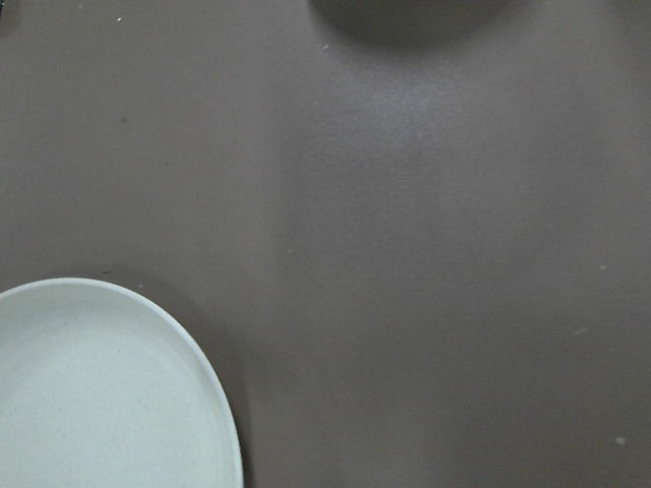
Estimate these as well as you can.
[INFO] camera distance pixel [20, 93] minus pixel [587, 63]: 0.07 m
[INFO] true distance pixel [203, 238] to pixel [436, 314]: 0.13 m
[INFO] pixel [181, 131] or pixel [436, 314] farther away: Pixel [181, 131]
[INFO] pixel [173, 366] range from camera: 0.25 m
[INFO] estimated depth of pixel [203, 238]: 0.26 m
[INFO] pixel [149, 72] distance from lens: 0.29 m
